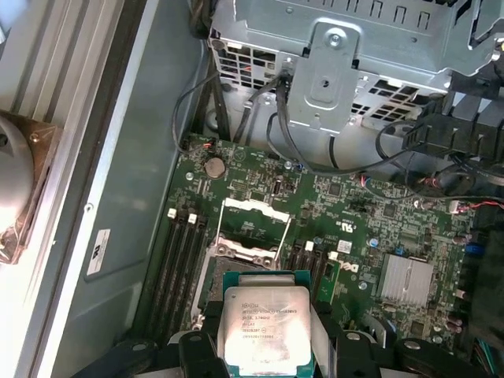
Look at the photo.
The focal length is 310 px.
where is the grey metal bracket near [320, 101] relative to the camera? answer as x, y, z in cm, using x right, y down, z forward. (5.4, -6.9, 23.9)
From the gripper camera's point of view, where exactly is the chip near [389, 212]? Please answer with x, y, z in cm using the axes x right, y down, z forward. (14.0, 2.0, 31.3)
